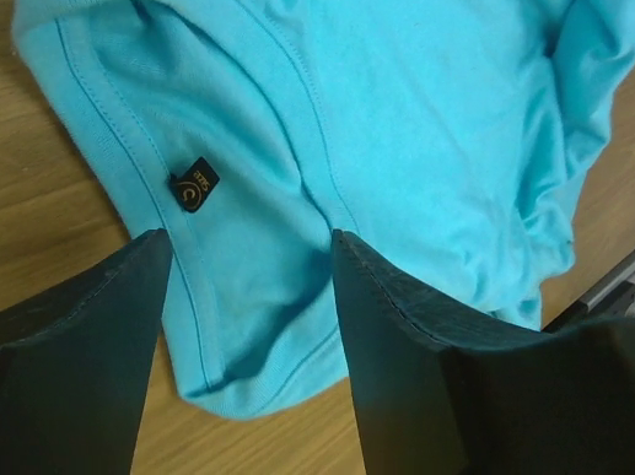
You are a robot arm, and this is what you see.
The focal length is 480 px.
Splitting the image down the middle, would the right piece hold less or more of the small dark label seen at (193,187) than the left piece?
1) less
2) more
1) less
Gust hitting the small dark label seen at (193,187) on its centre-facing side: would it move right or left in the photo?
1) left
2) right
1) left
